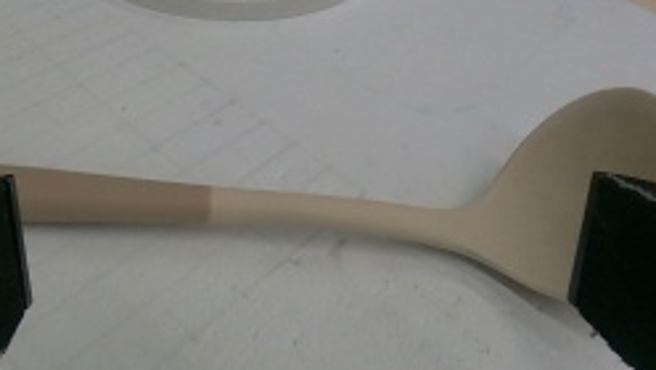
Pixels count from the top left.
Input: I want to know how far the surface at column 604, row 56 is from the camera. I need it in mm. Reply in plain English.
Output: From the viewpoint of this photo, the surface at column 604, row 56 is 347 millimeters away.
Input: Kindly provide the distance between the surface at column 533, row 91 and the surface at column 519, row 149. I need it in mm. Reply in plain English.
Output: The real-world distance between the surface at column 533, row 91 and the surface at column 519, row 149 is approximately 83 millimeters.
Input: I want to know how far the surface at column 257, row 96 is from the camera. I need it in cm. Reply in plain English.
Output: Measured from the camera, the surface at column 257, row 96 is 27.5 centimeters away.
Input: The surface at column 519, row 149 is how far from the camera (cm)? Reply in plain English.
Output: The depth of the surface at column 519, row 149 is 24.2 centimeters.
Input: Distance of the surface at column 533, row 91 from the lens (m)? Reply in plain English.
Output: The distance from the camera to the surface at column 533, row 91 is 0.312 meters.
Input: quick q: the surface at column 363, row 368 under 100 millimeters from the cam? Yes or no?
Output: No
